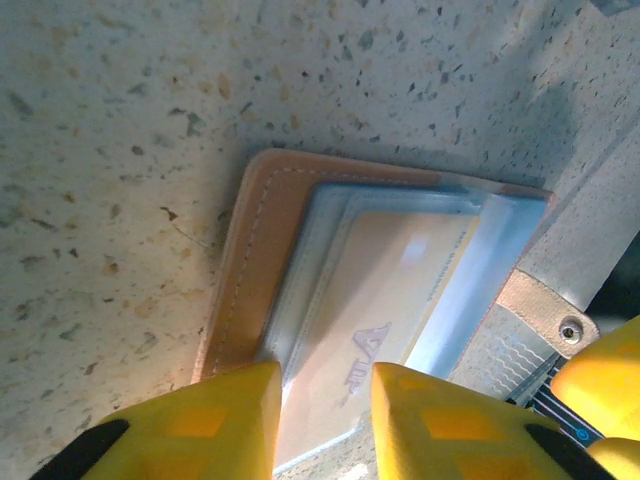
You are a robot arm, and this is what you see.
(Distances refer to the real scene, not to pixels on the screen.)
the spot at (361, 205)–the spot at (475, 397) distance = 4.3 cm
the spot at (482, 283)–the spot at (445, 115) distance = 8.2 cm
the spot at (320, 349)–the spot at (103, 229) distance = 6.1 cm
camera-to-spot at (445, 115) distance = 10.0 cm
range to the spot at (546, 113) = 13.9 cm
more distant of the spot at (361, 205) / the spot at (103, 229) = the spot at (361, 205)
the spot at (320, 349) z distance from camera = 10.0 cm
